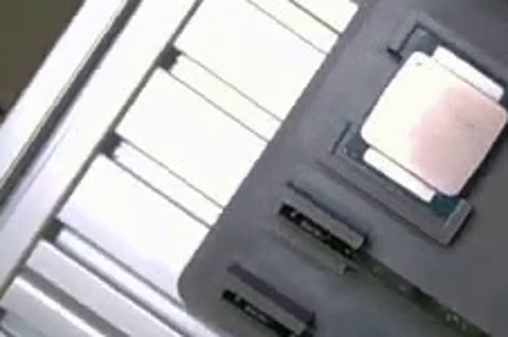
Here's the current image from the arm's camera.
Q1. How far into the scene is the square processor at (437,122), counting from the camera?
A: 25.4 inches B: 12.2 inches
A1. B

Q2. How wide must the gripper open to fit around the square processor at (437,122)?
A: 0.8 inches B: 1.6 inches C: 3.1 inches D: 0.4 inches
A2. B

